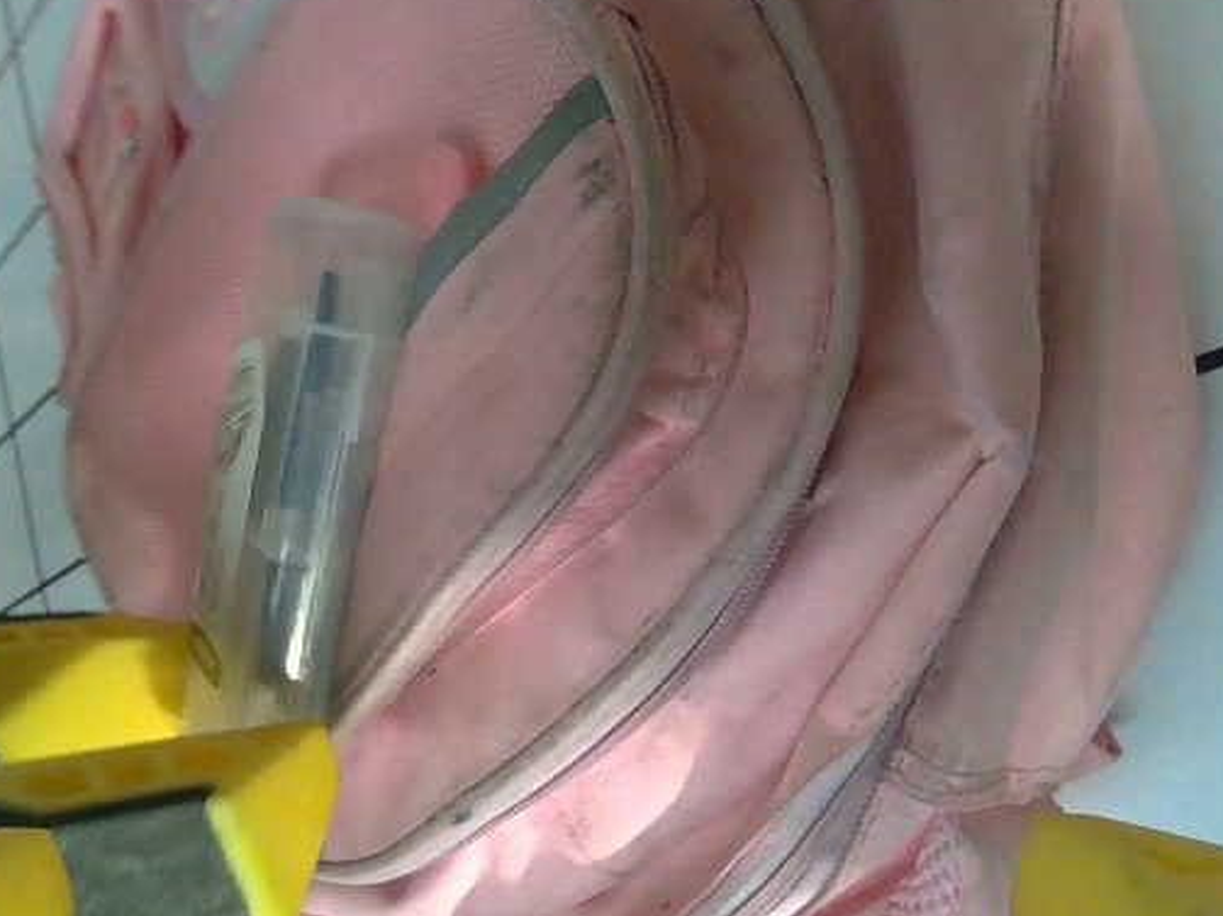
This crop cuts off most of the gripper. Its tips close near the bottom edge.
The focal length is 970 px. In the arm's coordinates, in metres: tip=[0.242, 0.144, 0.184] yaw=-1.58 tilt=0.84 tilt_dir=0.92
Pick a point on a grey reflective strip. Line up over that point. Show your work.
Grey reflective strip: at (581, 108)
Spot straight below the gripper: (921, 707)
Gap right in the image ≈ -0.038 m
Gap up in the image ≈ 0.105 m
Image right, in the arm's axes = (cos(yaw), sin(yaw)) = (cos(-1.58), sin(-1.58)) = (-0.009, -1.000)
Image up, in the arm's axes = (-sin(yaw), cos(yaw)) = (1.000, -0.009)
Move = gap right * image right + gap up * image up = -0.038 * (-0.009, -1.000) + 0.105 * (1.000, -0.009) = (0.105, 0.037) m
Target = tip + move = (0.242, 0.144) + (0.105, 0.037) = (0.347, 0.181) m
Distance to move = sqrt(0.105^2 + 0.037^2) = 0.111 m
Lined up already (within 0.02 m)? 0.111 >= 0.02, so no
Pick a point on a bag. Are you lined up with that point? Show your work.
Bag: at (788, 483)
Spot straight below the gripper: (921, 707)
Gap right in the image ≈ -0.014 m
Gap up in the image ≈ 0.040 m
Image right, in the arm's axes = (cos(yaw), sin(yaw)) = (cos(-1.58), sin(-1.58)) = (-0.009, -1.000)
Image up, in the arm's axes = (-sin(yaw), cos(yaw)) = (1.000, -0.009)
Move = gap right * image right + gap up * image up = -0.014 * (-0.009, -1.000) + 0.040 * (1.000, -0.009) = (0.040, 0.014) m
Target = tip + move = (0.242, 0.144) + (0.040, 0.014) = (0.282, 0.158) m
Distance to move = sqrt(0.040^2 + 0.014^2) = 0.042 m
Lined up (within 0.02 m)? 0.042 >= 0.02, so no
